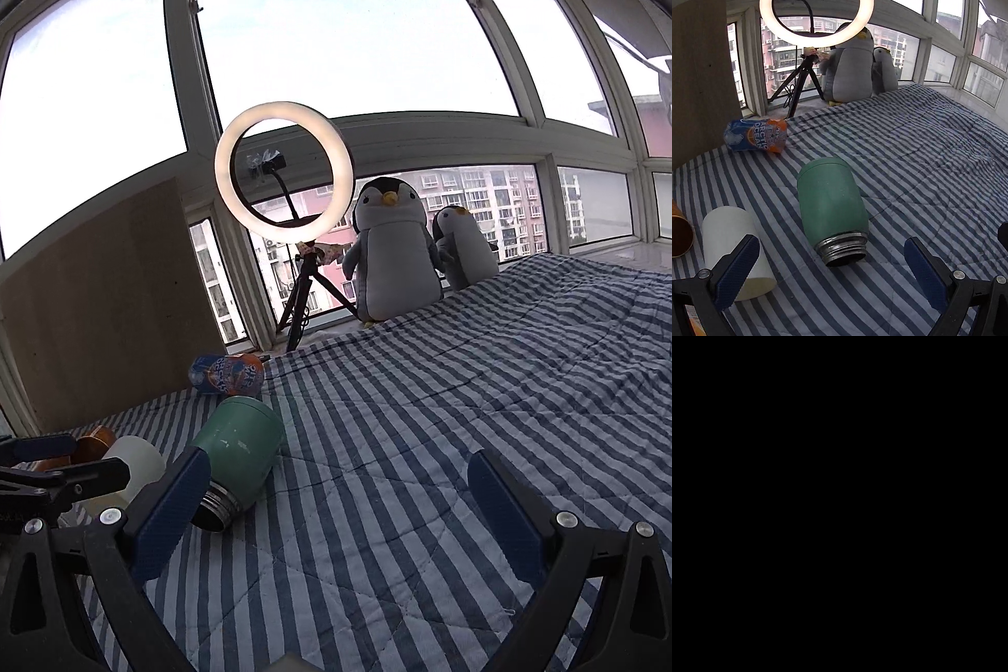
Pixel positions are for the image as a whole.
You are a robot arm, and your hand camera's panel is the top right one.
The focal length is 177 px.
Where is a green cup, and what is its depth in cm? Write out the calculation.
Location: (831, 201)
Opposite edges: (801, 218), (864, 205)
Size in pixels = √((864 - 801)² + (218 - 205)²) = 64 px
Real size ≈ 7.3 cm
Depth = focal length · real size / size in pixels = 177 · 7.3 / 64 = 20.2 cm
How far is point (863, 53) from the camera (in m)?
0.439
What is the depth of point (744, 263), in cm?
8.6
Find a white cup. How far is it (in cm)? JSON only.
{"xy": [731, 241], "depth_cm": 14.7}
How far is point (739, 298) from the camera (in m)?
0.147
